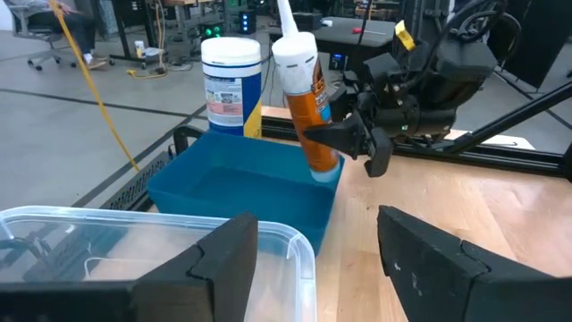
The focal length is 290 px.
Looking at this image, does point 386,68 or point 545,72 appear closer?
point 386,68

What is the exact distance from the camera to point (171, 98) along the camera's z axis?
10.126 ft

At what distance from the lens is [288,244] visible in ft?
0.71

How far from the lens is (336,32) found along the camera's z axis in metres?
1.07

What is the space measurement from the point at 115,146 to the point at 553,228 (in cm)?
253.1

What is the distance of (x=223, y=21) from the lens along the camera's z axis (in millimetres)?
4966

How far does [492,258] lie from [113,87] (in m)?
3.97

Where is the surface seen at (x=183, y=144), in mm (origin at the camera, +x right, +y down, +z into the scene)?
(-215, -40, 594)

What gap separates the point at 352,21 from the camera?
1.27 meters

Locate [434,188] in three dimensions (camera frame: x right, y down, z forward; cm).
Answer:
(26.4, 4.4, 52.0)

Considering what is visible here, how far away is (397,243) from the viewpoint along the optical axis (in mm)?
88

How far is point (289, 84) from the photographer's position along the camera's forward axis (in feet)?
1.10

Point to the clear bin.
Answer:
[153, 237]

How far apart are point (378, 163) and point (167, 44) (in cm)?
463.8

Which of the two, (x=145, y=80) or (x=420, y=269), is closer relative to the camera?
(x=420, y=269)

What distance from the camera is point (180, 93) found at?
3.22m

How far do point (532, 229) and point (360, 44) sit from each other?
28.57 inches

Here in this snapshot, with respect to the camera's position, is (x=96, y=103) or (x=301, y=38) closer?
(x=301, y=38)

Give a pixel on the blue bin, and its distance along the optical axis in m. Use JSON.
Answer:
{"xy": [241, 182], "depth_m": 0.504}
